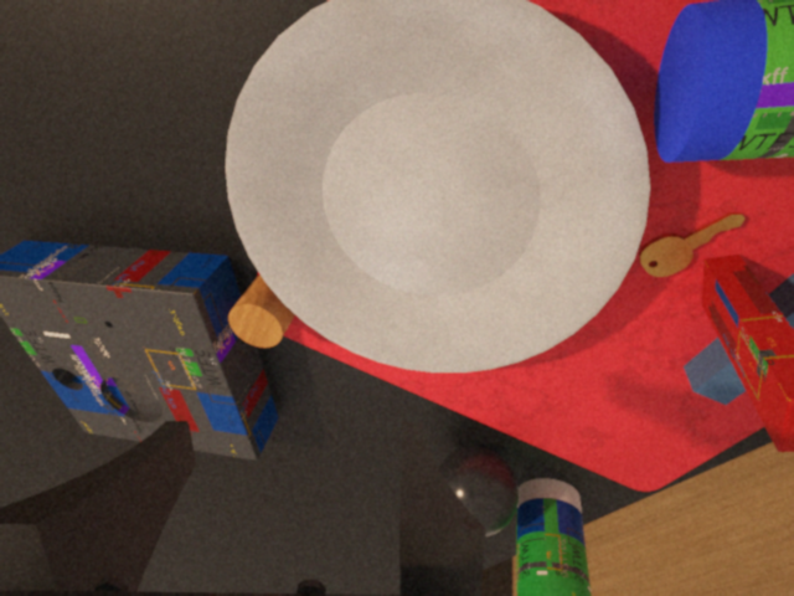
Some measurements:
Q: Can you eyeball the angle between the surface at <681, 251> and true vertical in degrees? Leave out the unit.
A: 89
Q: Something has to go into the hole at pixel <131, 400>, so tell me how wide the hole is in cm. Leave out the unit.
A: 5
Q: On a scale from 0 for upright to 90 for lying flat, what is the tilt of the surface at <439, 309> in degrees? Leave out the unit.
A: 66
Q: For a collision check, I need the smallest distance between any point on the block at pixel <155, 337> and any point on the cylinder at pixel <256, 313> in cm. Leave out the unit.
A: 1
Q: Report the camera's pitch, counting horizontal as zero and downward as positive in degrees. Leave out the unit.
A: 51
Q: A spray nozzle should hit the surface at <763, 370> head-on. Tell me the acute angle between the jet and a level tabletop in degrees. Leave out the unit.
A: 1
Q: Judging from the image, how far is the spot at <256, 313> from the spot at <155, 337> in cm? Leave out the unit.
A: 7
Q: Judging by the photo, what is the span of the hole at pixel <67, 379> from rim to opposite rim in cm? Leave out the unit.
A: 2
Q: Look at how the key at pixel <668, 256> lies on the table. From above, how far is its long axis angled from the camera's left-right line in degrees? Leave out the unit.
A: 45
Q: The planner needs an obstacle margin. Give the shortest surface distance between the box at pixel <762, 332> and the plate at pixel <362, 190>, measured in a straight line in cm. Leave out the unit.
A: 4
